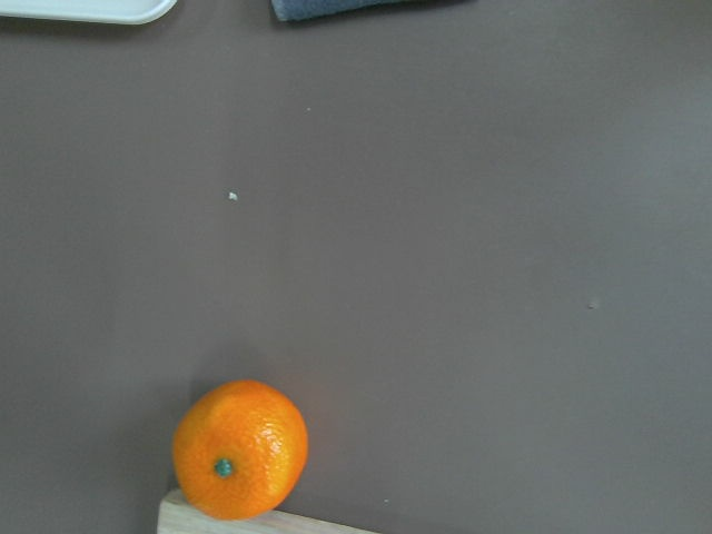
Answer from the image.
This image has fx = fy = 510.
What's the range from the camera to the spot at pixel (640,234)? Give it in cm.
It's about 28.2 cm away.

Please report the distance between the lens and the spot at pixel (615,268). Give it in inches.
About 11.2 in.

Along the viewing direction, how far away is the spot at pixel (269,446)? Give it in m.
Close to 0.258 m.

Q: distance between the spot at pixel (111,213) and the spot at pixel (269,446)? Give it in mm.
187 mm

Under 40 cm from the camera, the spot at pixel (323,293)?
yes

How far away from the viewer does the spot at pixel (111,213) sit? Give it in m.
Approximately 0.334 m.

